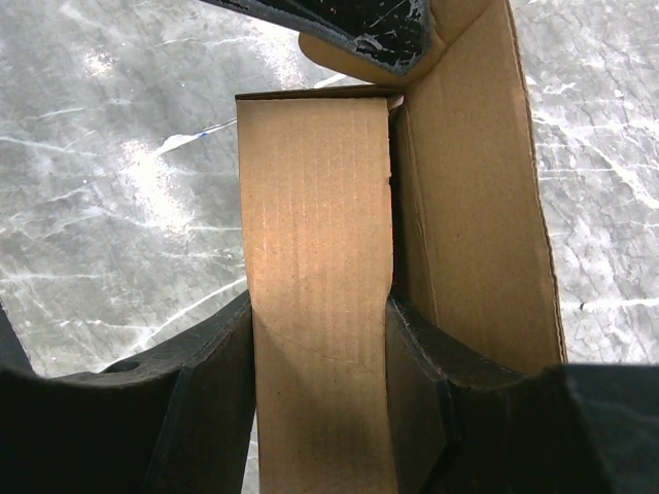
Looking at this photo, what's the depth of the spot at pixel (197, 460)? Round it. Tell me briefly. Answer: I'd say 3 inches.
Which one is less deep in the scene, the spot at pixel (215, 448) or the spot at pixel (224, 180)? Tell me briefly. Answer: The spot at pixel (215, 448) is in front.
Give me the range from the camera to the spot at pixel (278, 413). Round it. Tell me briefly. Answer: The camera is 5 inches from the spot at pixel (278, 413).
Compute the depth of the spot at pixel (636, 274) in camera coordinates. Round it. Tell me briefly. Answer: It's 9 inches away.
What's the as-the-crow-flies distance from the spot at pixel (197, 460) to the spot at pixel (636, 274)? Round it. Tell me briefly. Answer: Close to 10 inches.
